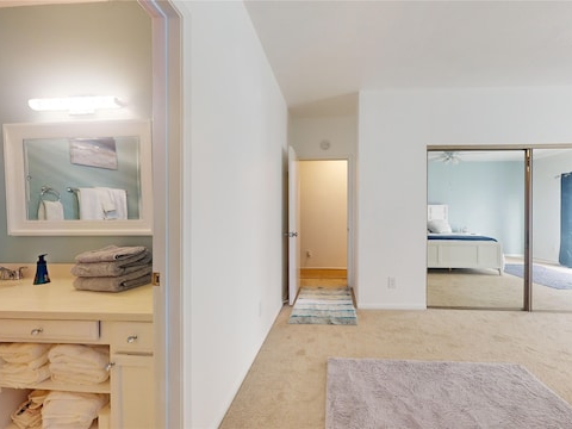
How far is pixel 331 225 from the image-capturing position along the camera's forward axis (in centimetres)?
531

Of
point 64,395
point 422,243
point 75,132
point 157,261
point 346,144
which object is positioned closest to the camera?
point 157,261

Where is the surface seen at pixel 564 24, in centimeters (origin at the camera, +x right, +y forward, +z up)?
(208, 199, 142)

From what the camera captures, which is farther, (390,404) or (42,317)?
(390,404)

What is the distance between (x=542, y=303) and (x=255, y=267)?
11.0ft

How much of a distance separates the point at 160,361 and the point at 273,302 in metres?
1.93

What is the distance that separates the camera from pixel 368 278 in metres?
3.38

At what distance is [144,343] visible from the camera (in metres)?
1.33

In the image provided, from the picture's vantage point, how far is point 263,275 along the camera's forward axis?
2.68 metres

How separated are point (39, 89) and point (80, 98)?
0.88 feet

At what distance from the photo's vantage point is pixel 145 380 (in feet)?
4.40

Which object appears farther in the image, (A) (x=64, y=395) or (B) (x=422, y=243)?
(B) (x=422, y=243)

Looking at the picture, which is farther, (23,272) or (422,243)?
(422,243)

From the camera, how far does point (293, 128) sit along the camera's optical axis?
14.3ft

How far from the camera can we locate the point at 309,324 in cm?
295

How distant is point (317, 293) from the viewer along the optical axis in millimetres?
4029

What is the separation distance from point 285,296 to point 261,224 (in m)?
1.52

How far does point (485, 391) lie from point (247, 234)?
1.84m

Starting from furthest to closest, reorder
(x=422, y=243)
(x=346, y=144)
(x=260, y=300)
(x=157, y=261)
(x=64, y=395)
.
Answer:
(x=346, y=144) > (x=422, y=243) > (x=260, y=300) > (x=64, y=395) > (x=157, y=261)

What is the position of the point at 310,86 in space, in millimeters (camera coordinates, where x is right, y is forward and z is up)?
(293, 3288, 1432)

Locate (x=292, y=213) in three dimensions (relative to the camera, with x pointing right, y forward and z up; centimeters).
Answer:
(10, 354, 1)

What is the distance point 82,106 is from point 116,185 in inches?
19.5

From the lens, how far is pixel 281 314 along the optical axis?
130 inches
